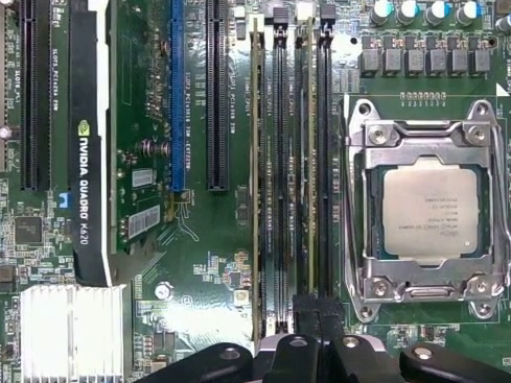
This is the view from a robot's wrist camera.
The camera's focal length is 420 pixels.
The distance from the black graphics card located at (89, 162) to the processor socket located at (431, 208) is 14.1 centimetres.
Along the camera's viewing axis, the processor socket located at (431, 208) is 18.7 centimetres out.
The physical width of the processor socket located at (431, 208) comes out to 4.5 centimetres.
